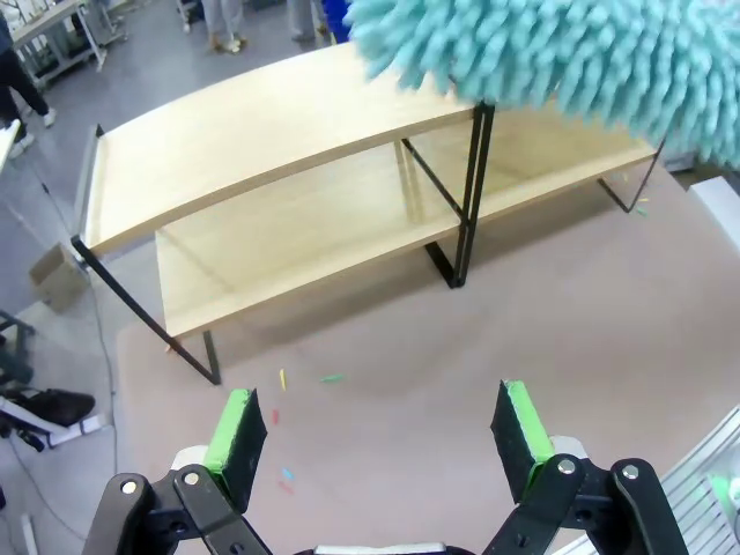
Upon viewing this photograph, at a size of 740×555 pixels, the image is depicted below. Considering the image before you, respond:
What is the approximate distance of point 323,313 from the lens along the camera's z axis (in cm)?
66.3

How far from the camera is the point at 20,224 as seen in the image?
2108 millimetres

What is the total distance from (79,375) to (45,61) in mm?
4213

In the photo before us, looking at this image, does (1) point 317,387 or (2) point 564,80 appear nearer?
(2) point 564,80

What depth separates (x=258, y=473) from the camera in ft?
1.77

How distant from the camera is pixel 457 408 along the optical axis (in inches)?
22.34

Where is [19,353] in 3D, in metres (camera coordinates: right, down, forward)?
(-1.615, 0.320, 1.431)

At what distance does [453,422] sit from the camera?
55.8cm

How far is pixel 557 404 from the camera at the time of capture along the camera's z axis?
0.55 metres

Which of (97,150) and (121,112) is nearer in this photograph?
(97,150)

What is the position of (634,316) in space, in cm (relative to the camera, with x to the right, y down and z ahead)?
(44.4, 5.5, 60.9)

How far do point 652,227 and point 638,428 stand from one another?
407mm

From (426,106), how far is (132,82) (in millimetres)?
3609

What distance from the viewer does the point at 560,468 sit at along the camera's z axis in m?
0.09

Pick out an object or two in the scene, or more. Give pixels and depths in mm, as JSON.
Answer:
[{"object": "shelves", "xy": [266, 126], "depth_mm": 384}, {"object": "duster", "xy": [556, 53], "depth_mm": 163}]

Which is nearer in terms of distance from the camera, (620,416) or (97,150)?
(97,150)

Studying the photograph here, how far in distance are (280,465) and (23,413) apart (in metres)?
1.44

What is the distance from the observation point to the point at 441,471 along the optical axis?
20.66 inches
